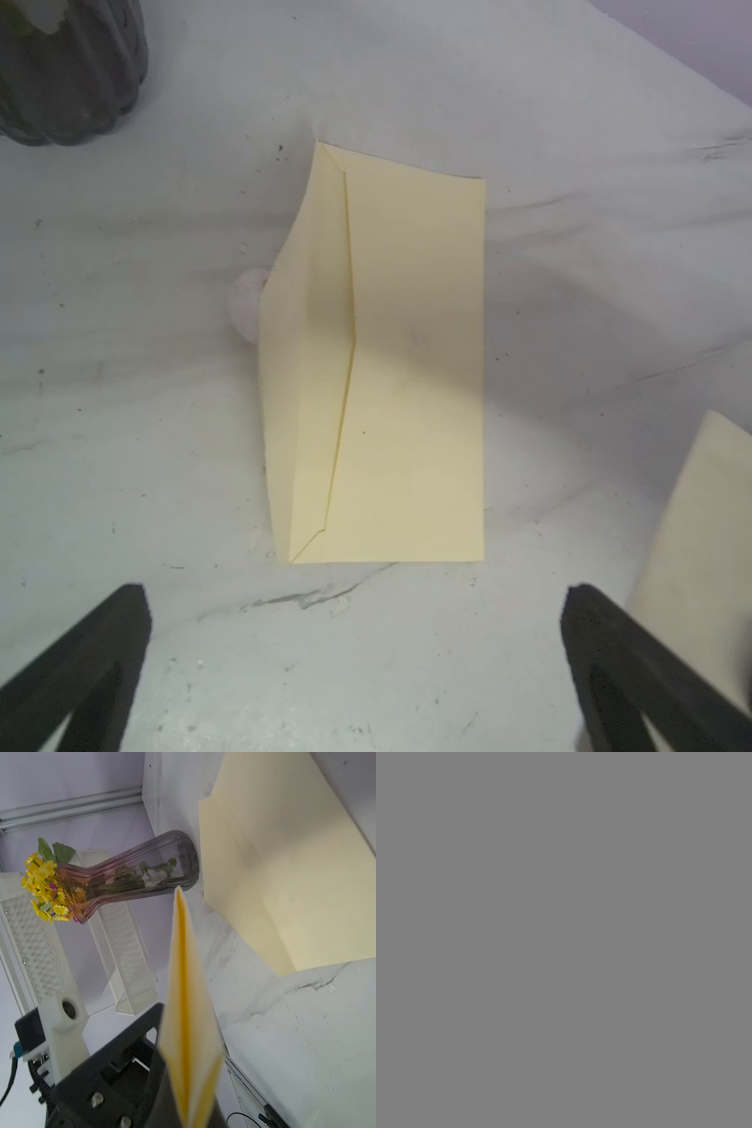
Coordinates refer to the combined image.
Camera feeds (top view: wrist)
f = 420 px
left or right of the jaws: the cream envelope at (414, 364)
right
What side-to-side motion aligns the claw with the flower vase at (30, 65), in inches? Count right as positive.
-5.3
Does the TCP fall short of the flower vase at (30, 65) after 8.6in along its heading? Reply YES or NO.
NO.
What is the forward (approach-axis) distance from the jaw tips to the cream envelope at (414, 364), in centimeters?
16.1
